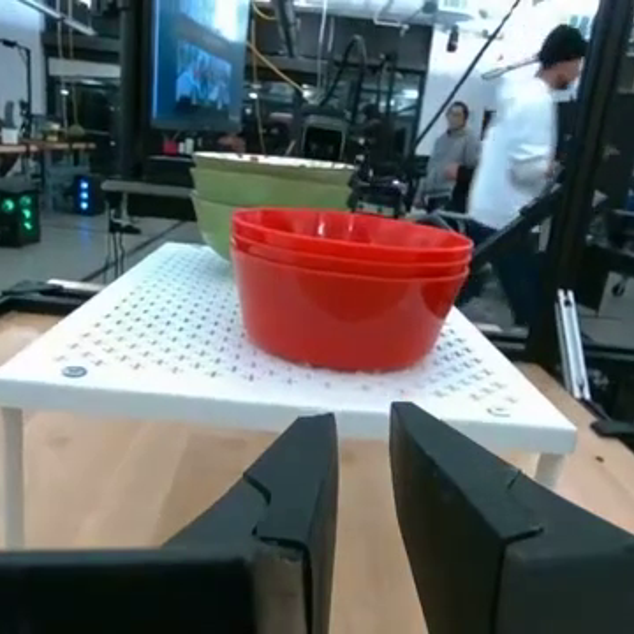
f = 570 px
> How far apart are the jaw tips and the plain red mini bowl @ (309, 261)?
14.6cm
